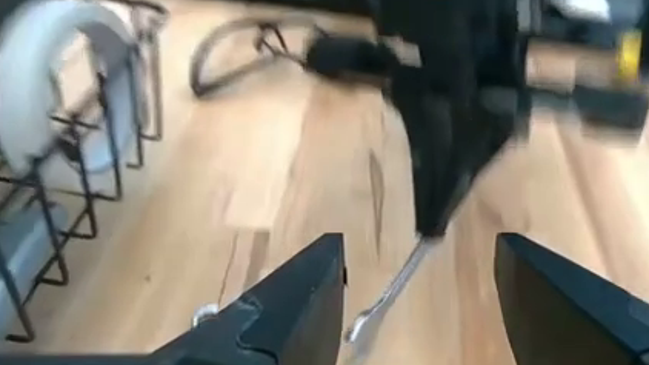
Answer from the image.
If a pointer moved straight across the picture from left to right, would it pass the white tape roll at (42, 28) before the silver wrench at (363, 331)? yes
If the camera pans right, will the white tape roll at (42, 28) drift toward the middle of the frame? no
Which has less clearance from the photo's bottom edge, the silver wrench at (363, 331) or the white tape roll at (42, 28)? the silver wrench
